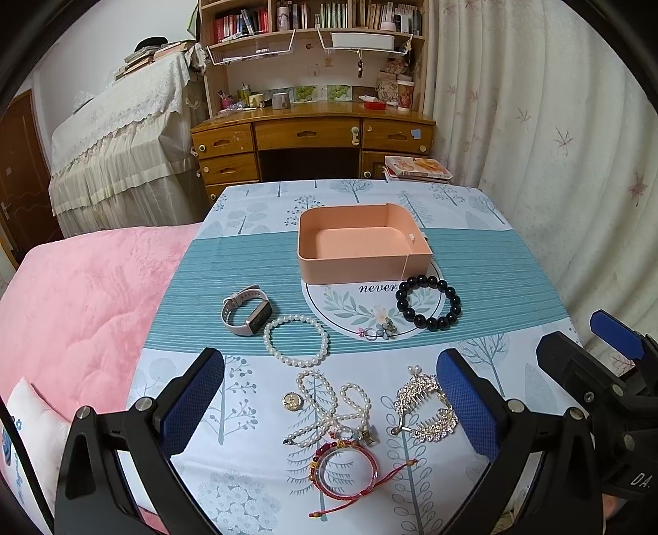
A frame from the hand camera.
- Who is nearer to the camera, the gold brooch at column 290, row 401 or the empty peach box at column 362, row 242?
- The gold brooch sits closer.
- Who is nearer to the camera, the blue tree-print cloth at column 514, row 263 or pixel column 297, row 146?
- The blue tree-print cloth at column 514, row 263 sits closer.
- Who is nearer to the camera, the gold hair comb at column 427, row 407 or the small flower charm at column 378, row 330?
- The gold hair comb sits closer.
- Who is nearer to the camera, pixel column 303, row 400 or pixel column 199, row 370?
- Pixel column 199, row 370 sits closer.
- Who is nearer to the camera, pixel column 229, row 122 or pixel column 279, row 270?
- Pixel column 279, row 270 sits closer.
